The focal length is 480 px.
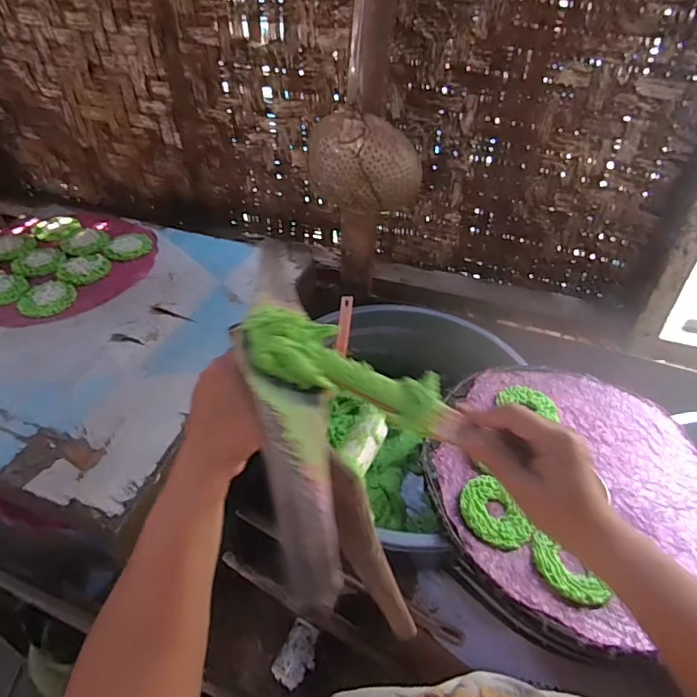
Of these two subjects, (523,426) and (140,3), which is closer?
(523,426)

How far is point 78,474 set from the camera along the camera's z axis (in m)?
0.505

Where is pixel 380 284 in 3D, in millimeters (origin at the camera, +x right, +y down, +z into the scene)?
(64, -132, 944)

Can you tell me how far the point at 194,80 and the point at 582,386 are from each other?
86.6 cm

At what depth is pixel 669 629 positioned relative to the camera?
1.068ft

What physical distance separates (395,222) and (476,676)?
780 millimetres

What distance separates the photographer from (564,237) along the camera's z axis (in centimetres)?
87.3

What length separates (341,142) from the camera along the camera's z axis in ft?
2.197

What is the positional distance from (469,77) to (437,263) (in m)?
0.360

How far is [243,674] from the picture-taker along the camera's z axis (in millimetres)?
593

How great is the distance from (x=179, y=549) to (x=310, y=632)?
0.341 metres

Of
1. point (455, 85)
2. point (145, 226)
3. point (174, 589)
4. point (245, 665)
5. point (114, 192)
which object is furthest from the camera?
point (114, 192)

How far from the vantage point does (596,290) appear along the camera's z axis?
0.899 metres

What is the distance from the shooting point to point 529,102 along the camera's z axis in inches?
29.50

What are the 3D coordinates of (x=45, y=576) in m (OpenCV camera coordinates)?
(-0.394, 0.293, 0.637)

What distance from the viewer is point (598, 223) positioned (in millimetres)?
830

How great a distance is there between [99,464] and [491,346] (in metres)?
0.579

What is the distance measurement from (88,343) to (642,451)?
74.8 cm

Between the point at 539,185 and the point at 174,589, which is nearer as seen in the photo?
the point at 174,589

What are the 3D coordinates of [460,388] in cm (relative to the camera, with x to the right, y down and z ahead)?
(15.8, 5.3, 68.4)

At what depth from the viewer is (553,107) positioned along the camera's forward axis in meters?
0.742

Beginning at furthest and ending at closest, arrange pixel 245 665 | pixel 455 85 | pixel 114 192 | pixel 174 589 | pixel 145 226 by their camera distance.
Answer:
pixel 114 192 > pixel 145 226 > pixel 455 85 > pixel 245 665 > pixel 174 589
